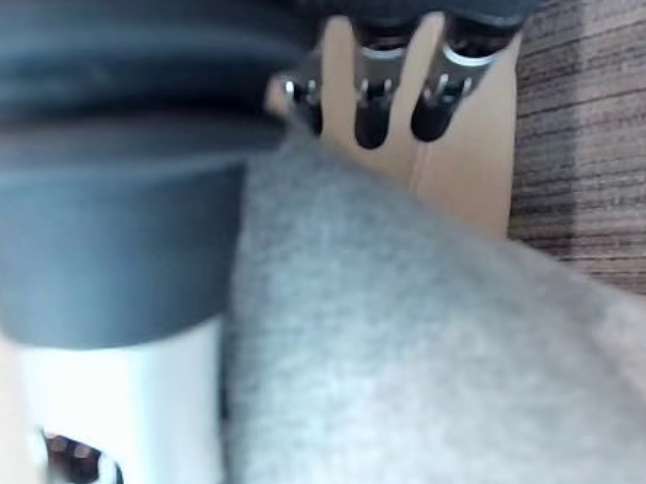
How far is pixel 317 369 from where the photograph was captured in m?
0.101

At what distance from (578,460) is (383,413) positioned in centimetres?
4.2

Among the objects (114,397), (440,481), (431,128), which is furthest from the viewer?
(431,128)

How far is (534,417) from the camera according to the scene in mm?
100

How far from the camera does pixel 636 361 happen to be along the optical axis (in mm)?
129

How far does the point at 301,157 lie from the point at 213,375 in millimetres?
59

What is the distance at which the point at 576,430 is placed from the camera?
99 mm

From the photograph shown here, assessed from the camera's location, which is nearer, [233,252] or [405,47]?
[233,252]

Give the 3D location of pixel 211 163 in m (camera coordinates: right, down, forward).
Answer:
(-0.015, -0.011, 0.060)

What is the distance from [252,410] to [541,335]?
75mm

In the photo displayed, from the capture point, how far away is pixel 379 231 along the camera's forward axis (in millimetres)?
113

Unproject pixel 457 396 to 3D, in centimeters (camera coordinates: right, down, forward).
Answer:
(3.1, 3.5, 10.1)

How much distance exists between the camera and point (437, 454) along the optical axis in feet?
0.316

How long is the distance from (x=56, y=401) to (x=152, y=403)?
0.054 feet

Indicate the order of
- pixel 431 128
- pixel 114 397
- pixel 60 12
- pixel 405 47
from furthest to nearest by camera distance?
1. pixel 431 128
2. pixel 405 47
3. pixel 114 397
4. pixel 60 12

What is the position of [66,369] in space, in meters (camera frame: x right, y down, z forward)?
(-0.043, 0.021, 0.071)

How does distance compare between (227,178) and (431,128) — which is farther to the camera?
(431,128)

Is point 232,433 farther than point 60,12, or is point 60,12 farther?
point 232,433

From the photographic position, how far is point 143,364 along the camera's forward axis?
0.233 ft

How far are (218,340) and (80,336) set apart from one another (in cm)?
2.5

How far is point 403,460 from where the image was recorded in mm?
95

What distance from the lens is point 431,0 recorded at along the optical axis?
82 mm

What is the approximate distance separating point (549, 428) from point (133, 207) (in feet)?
0.317
